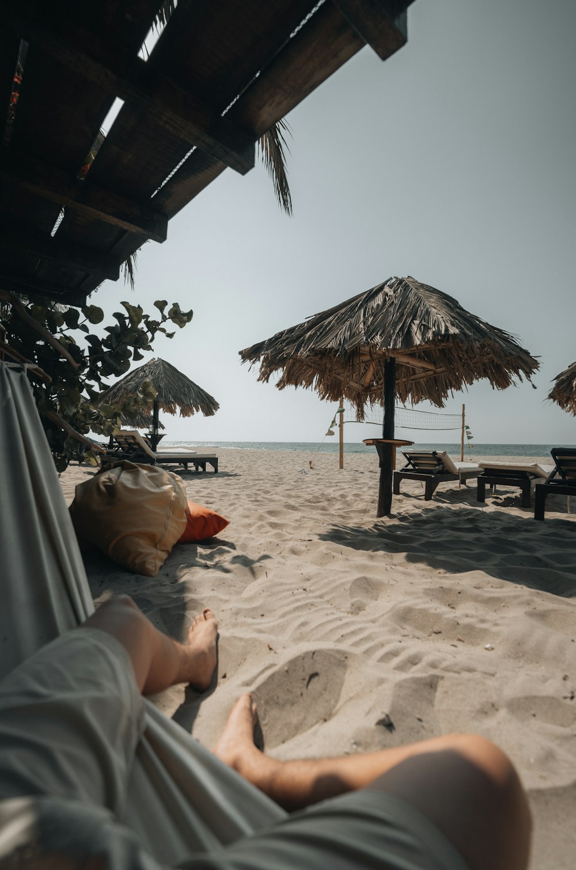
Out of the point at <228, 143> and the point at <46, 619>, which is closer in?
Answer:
the point at <46, 619>
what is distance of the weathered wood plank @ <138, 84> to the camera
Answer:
7.3 feet
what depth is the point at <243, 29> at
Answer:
7.0 feet
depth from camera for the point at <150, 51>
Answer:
7.3 feet
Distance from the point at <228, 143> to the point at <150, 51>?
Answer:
1.7 feet
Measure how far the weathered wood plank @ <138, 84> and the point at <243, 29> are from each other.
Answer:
1.8 feet
